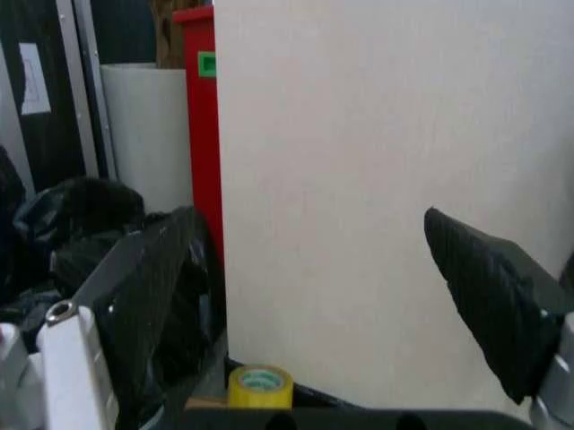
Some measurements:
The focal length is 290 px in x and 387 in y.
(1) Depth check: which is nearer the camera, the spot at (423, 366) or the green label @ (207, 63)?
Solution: The spot at (423, 366)
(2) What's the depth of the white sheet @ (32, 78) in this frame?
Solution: 0.602 m
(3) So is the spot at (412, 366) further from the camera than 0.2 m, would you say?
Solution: Yep
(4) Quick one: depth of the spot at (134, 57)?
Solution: 1.016 m
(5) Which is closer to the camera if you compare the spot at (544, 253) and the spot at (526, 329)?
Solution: The spot at (526, 329)
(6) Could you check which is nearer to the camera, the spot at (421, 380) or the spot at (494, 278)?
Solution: The spot at (494, 278)
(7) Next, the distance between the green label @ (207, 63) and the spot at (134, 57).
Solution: 0.565 m
